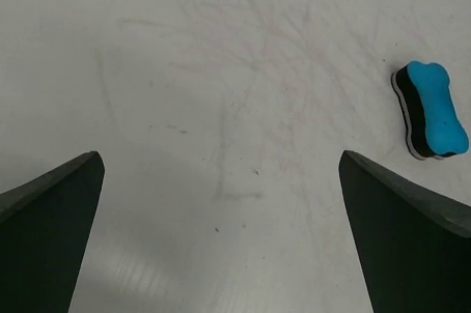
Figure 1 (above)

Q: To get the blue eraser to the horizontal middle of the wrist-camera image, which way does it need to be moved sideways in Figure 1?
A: left
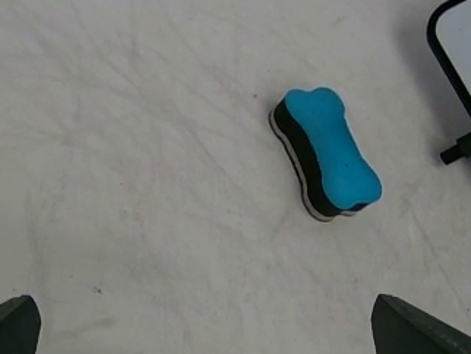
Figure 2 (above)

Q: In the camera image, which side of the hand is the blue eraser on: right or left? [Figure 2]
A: right
